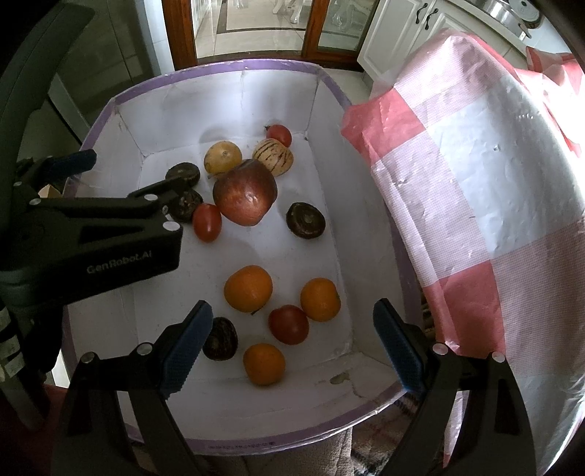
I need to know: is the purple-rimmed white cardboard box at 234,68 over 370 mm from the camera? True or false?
false

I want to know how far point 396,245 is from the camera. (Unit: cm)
About 14 cm from the camera.

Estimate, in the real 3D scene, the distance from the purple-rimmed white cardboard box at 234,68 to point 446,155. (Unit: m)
My estimate is 0.23 m.

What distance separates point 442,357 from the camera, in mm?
Maybe 61 mm.

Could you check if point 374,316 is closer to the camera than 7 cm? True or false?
false

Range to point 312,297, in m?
Depth: 0.20 m.

